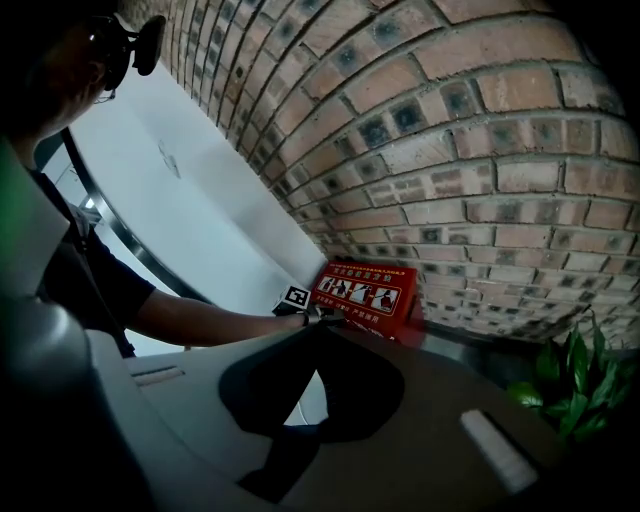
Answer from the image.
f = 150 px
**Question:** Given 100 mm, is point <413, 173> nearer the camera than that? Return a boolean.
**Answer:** false

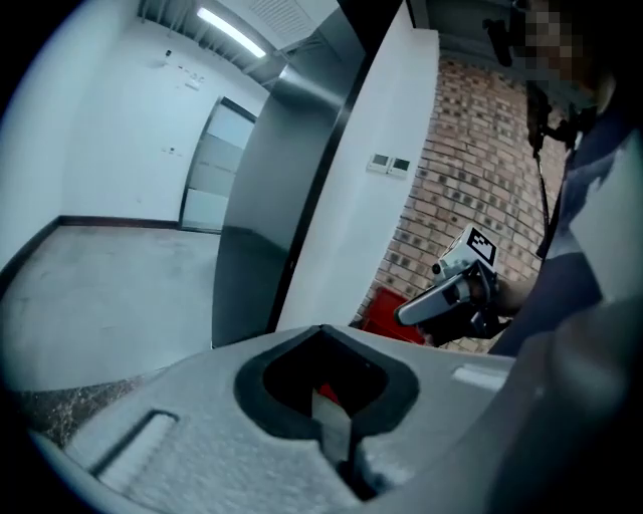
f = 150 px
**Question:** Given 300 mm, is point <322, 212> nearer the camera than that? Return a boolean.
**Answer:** false

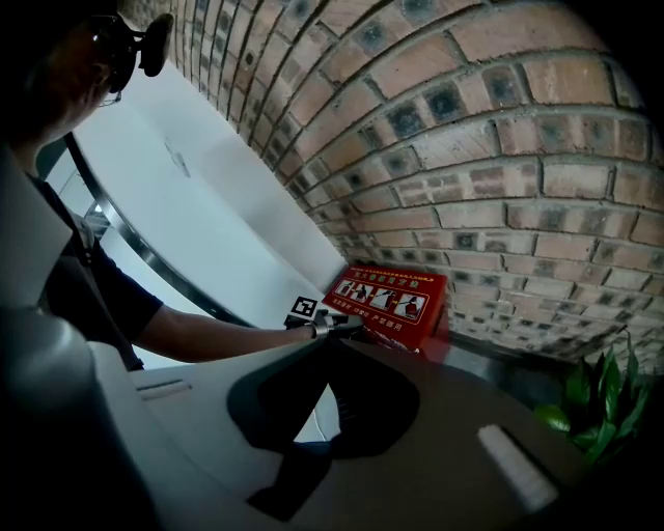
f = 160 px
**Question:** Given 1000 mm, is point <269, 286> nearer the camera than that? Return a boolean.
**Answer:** true

